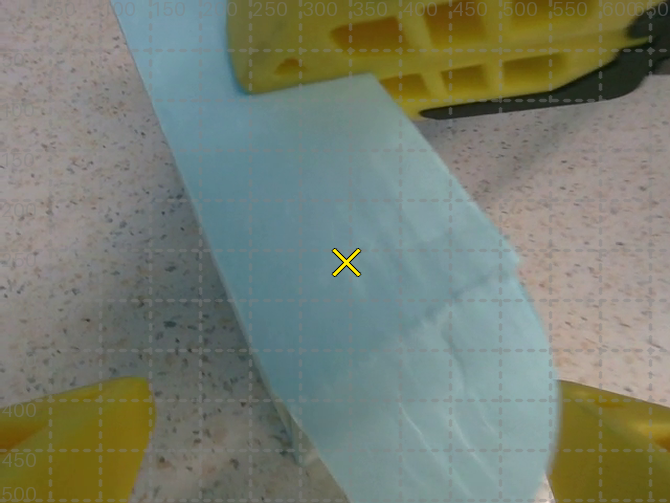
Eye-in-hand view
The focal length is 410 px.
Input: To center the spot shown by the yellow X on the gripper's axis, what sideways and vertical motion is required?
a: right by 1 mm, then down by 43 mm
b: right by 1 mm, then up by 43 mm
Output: b: right by 1 mm, then up by 43 mm
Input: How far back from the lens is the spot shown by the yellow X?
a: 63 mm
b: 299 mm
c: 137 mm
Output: a: 63 mm
